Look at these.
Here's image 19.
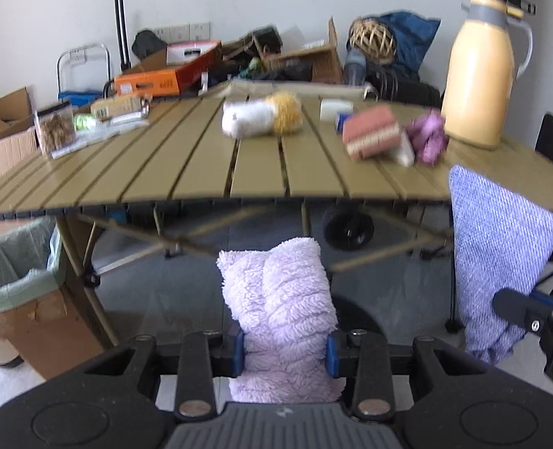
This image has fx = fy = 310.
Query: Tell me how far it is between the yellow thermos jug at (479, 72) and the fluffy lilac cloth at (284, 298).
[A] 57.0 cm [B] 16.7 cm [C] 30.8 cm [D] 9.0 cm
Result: A
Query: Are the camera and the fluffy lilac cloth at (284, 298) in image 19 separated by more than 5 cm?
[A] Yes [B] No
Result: A
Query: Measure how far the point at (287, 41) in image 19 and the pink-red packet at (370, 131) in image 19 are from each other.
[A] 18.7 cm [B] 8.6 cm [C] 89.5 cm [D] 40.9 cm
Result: C
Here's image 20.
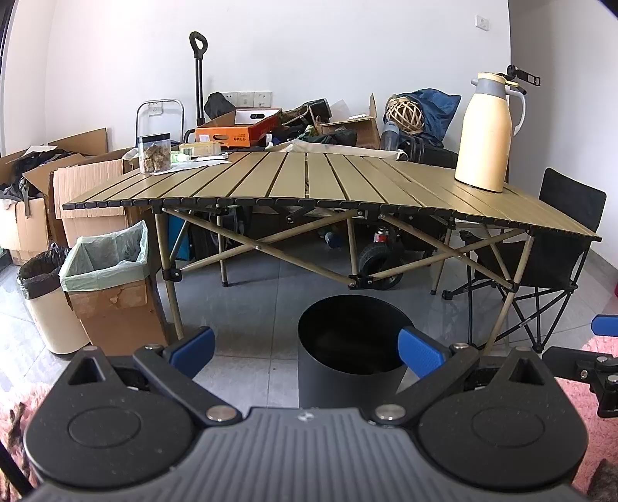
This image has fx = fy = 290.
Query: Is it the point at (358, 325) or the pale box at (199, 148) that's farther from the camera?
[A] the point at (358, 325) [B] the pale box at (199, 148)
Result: B
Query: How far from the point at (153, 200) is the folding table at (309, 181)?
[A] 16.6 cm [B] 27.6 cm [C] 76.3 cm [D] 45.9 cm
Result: B
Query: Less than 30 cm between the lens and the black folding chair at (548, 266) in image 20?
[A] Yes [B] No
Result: B
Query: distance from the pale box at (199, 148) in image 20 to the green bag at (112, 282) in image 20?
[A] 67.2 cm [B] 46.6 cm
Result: B
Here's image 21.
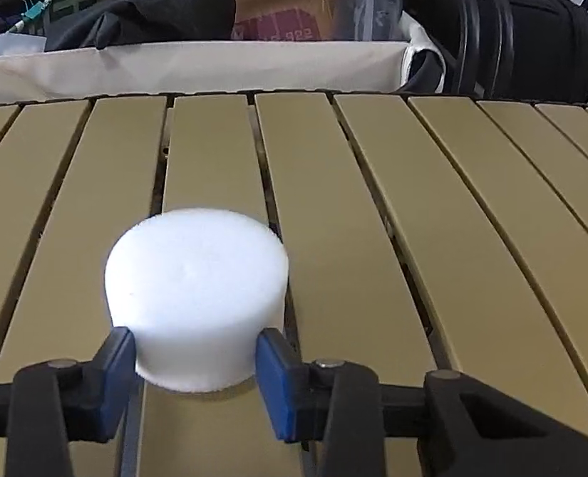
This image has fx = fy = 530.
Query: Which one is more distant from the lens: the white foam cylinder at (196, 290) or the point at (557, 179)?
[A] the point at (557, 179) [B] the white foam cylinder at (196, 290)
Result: A
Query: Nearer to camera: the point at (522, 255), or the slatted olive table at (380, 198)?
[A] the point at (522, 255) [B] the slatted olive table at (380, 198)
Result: A
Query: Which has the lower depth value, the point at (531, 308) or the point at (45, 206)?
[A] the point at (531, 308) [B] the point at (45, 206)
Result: A
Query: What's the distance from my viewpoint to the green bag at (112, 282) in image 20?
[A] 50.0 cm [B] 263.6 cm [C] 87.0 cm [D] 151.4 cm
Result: A
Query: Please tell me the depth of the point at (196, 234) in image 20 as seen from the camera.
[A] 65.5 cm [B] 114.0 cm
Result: B
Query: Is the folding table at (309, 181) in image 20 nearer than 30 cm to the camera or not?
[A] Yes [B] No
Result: B
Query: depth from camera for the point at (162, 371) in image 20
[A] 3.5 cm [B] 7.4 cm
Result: B
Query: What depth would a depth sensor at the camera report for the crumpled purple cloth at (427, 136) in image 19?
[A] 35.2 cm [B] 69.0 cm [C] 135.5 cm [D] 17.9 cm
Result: A
